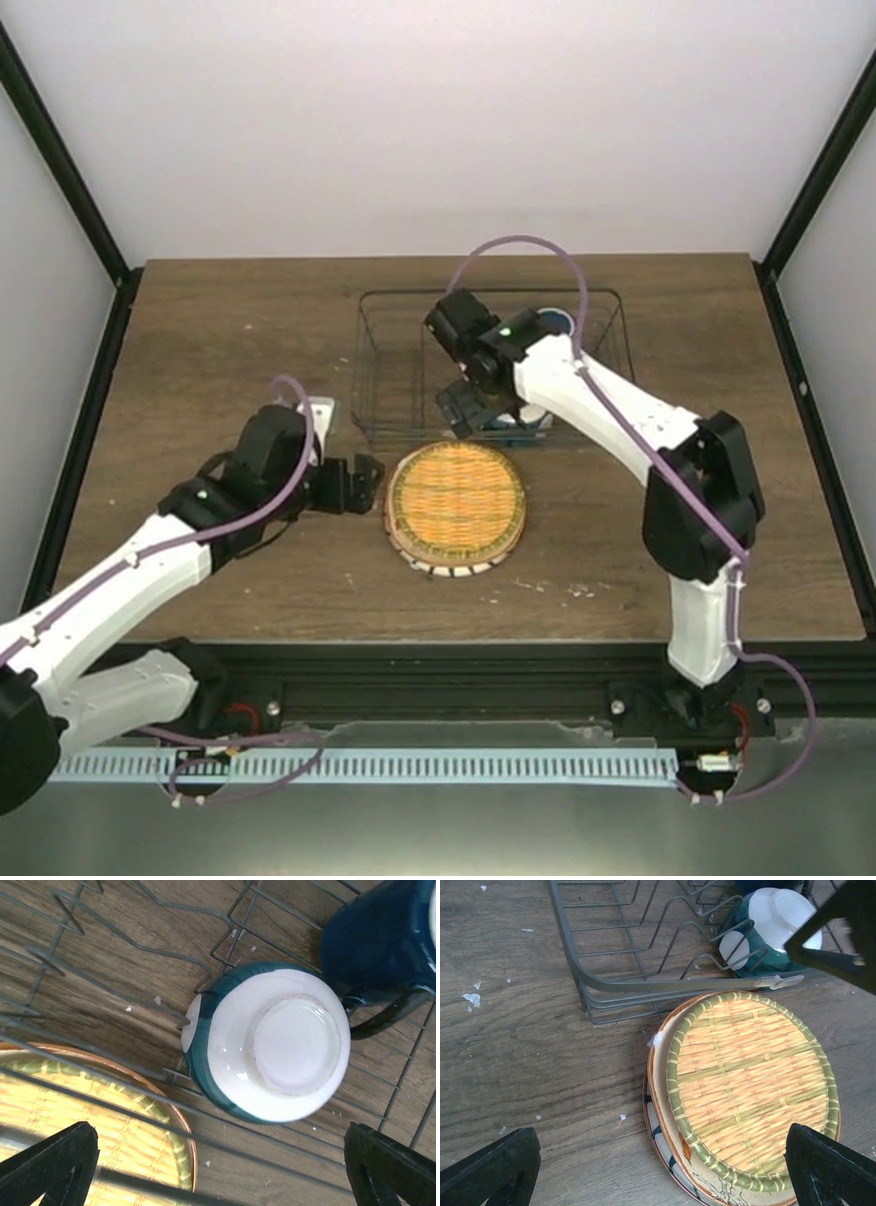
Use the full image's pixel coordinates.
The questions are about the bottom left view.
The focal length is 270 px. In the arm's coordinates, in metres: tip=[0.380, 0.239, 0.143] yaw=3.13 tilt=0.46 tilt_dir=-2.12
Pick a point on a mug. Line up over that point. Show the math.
Mug: pixel (381, 941)
Where the gripper would land: (182, 1077)
Offset right in the picture ~ 0.109 m
Offset up in the picture ~ 0.092 m
Picture right, in the arm's axes = (cos(yaw), sin(yaw)) = (cos(3.13), sin(3.13)) = (-1.000, 0.012)
Picture up, in the arm's axes = (-sin(yaw), cos(yaw)) = (-0.012, -1.000)
Move = offset right * picture right + offset up * picture up = 0.109 * (-1.000, 0.012) + 0.092 * (-0.012, -1.000) = (-0.110, -0.091) m
New position = tip + move = (0.380, 0.239) + (-0.110, -0.091) = (0.270, 0.148) m
Length of the move = sqrt((-0.110)**2 + (-0.091)**2) = 0.143 m
Lined up already (within 0.02 m)? 0.143 >= 0.02, so no
